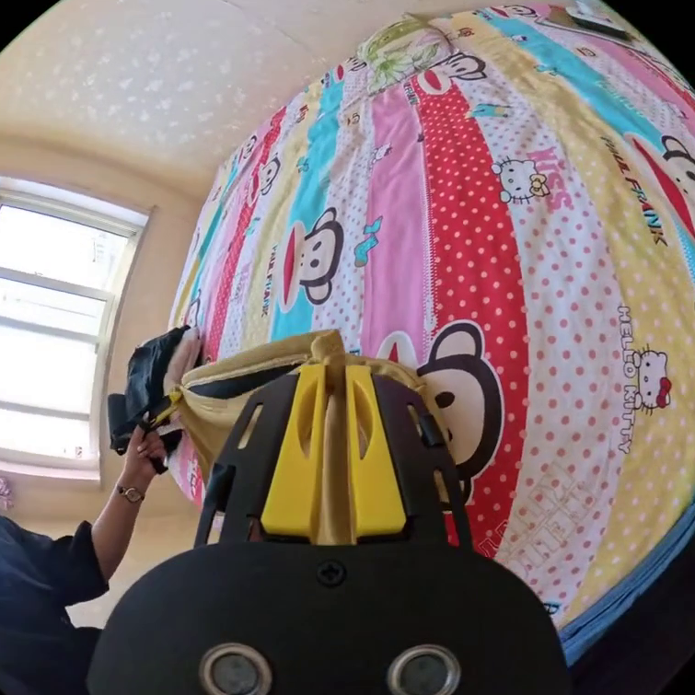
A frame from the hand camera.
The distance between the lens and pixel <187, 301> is 90.8 centimetres.
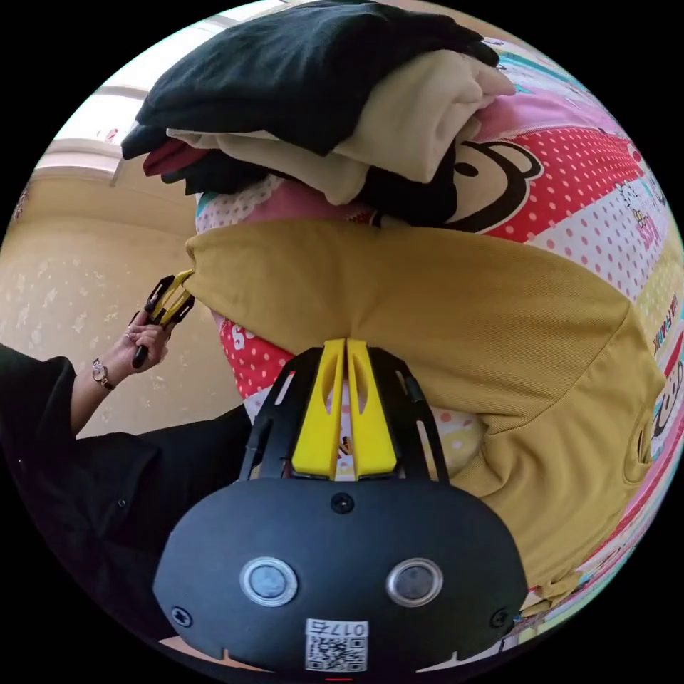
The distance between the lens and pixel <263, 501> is 4.3 centimetres.
